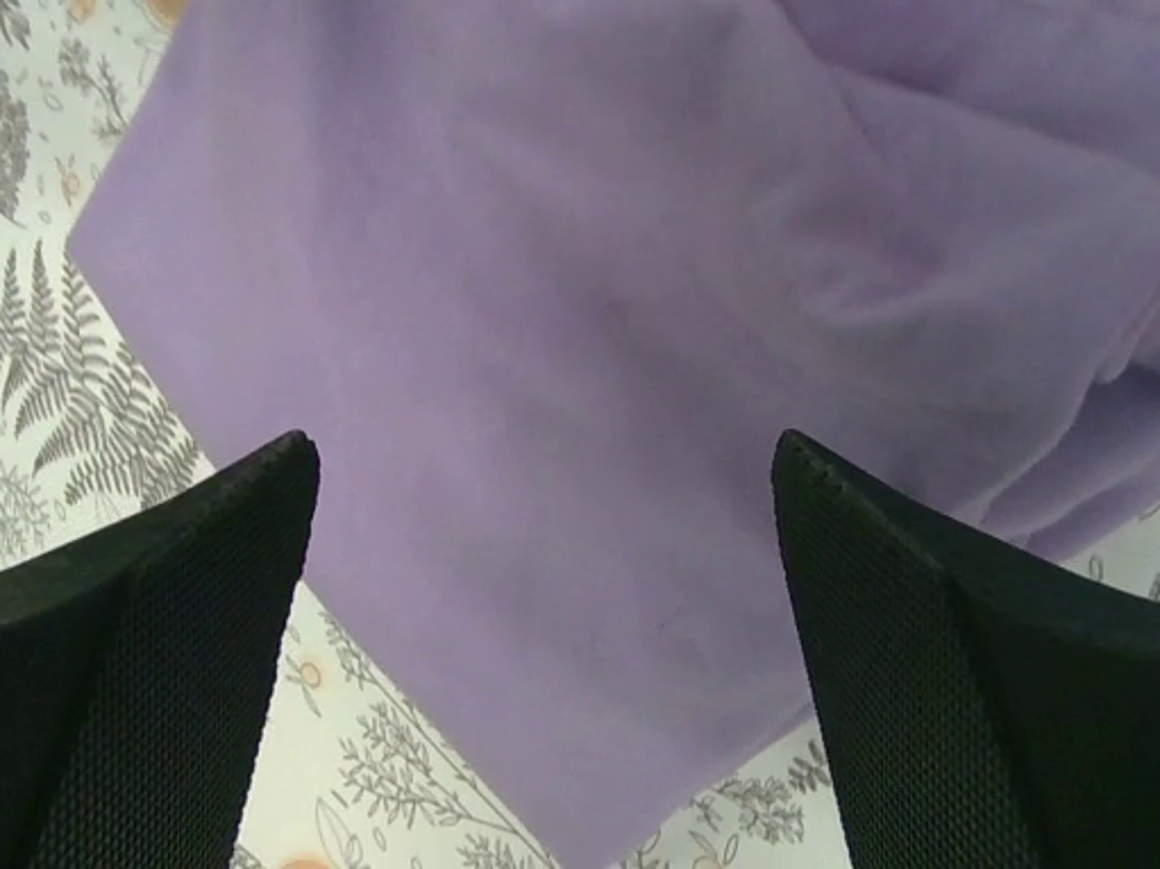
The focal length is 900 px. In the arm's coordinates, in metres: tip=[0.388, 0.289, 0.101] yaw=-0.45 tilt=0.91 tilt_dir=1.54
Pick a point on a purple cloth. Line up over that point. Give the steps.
Purple cloth: pixel (607, 132)
Going straight down, the gripper lands at: (662, 405)
Error right in the image ≈ -0.003 m
Error up in the image ≈ 0.057 m
Image right, in the arm's axes = (cos(yaw), sin(yaw)) = (cos(-0.45), sin(-0.45)) = (0.900, -0.435)
Image up, in the arm's axes = (-sin(yaw), cos(yaw)) = (0.435, 0.900)
Move = error right × image right + error up × image up = -0.003 × (0.900, -0.435) + 0.057 × (0.435, 0.900) = (0.022, 0.053) m
New position = tip + move = (0.388, 0.289) + (0.022, 0.053) = (0.410, 0.342) m
Length of the move = √(0.022² + 0.053²) = 0.057 m
Lined up already (within 0.02 m)? 0.057 ≥ 0.02, so no
